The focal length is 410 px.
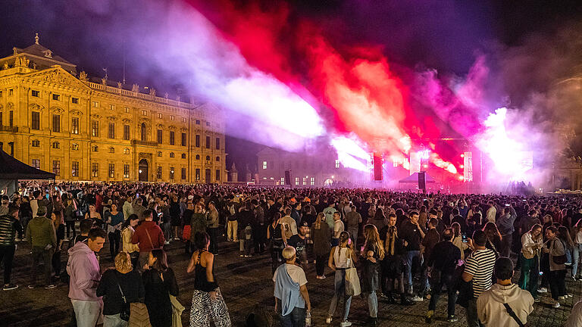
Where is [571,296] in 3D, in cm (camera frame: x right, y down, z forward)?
(604, 287, 873)

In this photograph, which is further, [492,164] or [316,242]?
[492,164]

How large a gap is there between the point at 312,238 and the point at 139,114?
58.3m

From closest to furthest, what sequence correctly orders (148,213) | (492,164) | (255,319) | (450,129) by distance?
(255,319), (148,213), (492,164), (450,129)

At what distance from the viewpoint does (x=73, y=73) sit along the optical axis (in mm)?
55031

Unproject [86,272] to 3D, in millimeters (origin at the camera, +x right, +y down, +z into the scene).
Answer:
(-2560, 1363, 5078)

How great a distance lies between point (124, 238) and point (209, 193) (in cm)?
1289

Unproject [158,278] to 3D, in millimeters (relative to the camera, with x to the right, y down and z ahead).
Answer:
(-1618, 1405, 4957)

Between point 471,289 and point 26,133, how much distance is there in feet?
177

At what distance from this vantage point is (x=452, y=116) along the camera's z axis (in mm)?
60562

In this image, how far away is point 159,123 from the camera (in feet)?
215

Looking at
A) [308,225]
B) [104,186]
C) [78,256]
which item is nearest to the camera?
[78,256]

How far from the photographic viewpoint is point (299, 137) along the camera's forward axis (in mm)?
70312

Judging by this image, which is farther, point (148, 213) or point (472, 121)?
point (472, 121)

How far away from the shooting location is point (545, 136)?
167 ft

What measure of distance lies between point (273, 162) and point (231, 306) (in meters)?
65.2

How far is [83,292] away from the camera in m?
5.02

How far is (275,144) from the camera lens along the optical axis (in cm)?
7369

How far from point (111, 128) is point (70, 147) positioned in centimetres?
743

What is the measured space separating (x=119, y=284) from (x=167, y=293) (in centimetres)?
59

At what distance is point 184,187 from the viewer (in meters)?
36.2

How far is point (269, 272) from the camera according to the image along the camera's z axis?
424 inches

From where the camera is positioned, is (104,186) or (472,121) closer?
(104,186)
